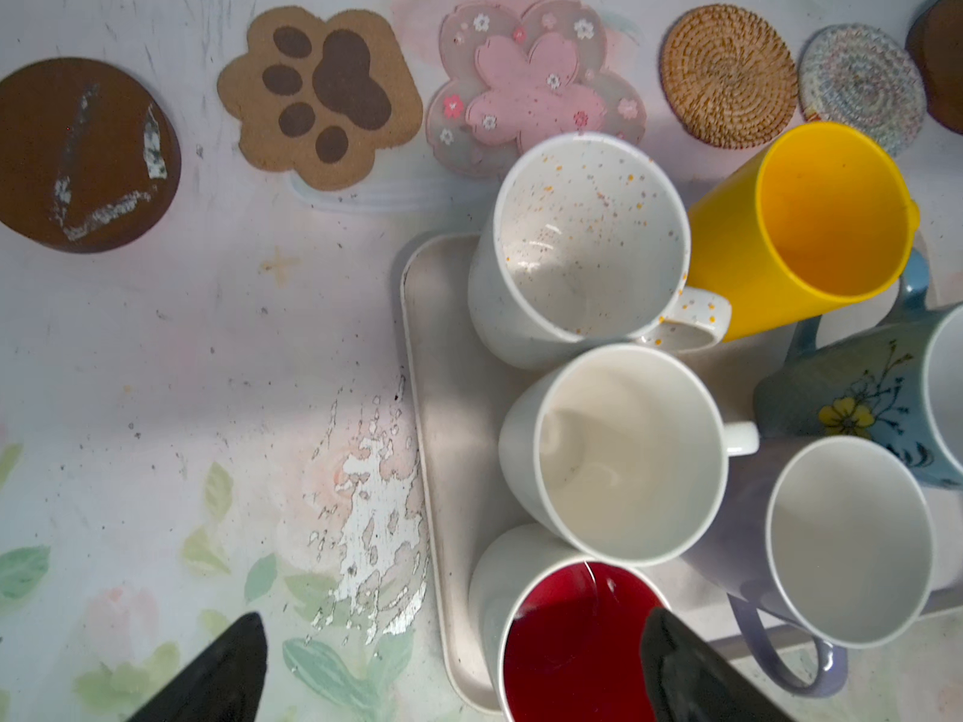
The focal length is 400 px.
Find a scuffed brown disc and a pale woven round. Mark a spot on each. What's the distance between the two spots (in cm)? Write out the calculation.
Scuffed brown disc: pixel (76, 161), depth ≈ 23.4 cm
Pale woven round: pixel (862, 86), depth ≈ 30.9 cm
Gap across the image ≈ 53.7 cm
Depth gap = 30.9 - 23.4 = 7.5 cm
Straight-line distance = √(gap across the image² + depth gap²) = √(53.7² + 7.5²) = 54.2 cm
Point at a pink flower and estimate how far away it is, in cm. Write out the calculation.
Location: (533, 98)
Opposite edges: (467, 105), (576, 73)
Apparent span = √((576 - 467)² + (105 - 73)²) = 114 px
Actual span ≈ 8.3 cm
Depth = focal length · actual span / apparent span = 400 · 8.3 / 114 = 29.1 cm
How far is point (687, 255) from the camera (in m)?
0.176
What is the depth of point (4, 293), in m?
0.233
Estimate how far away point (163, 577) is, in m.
0.229
